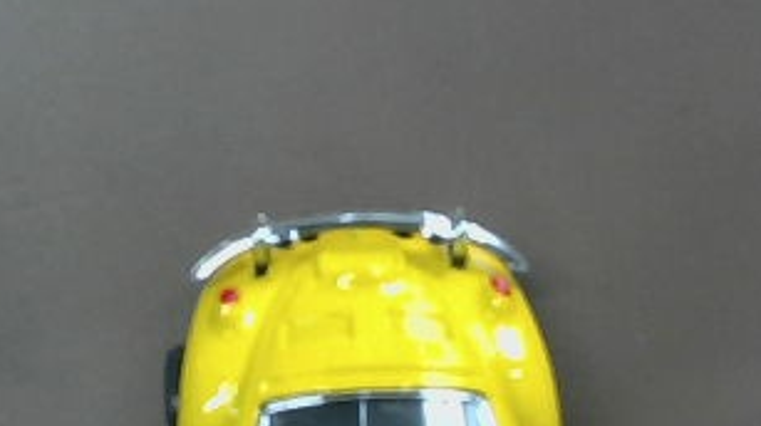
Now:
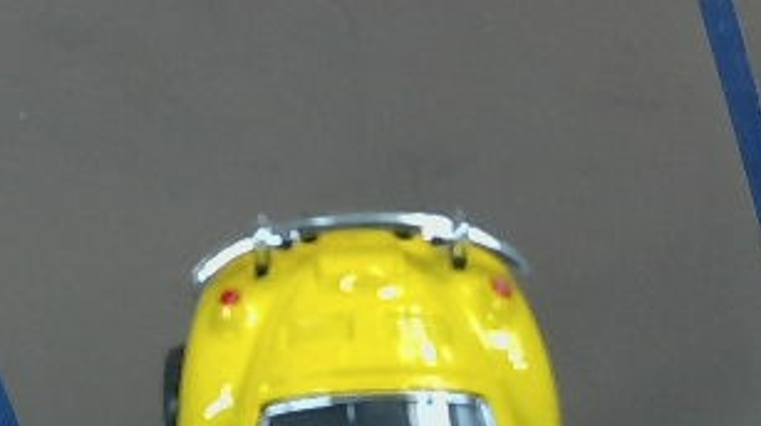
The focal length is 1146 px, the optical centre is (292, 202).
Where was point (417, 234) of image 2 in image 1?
moved
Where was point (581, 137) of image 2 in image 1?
out of view
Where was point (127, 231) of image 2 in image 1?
out of view
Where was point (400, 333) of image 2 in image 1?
moved
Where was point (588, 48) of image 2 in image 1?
out of view
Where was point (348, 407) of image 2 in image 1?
moved
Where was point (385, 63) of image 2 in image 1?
out of view
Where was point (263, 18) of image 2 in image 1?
out of view
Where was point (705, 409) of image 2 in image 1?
out of view
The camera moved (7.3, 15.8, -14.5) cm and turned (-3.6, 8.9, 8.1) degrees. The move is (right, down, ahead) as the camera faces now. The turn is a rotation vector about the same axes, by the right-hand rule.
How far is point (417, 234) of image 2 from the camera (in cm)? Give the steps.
Same point in image 1: it moved, so can't triangulate
Estimated depth ≈ 15.0 cm
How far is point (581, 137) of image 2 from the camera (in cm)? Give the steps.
Same point in image 1: out of view, so can't triangulate
Estimated depth ≈ 33.7 cm
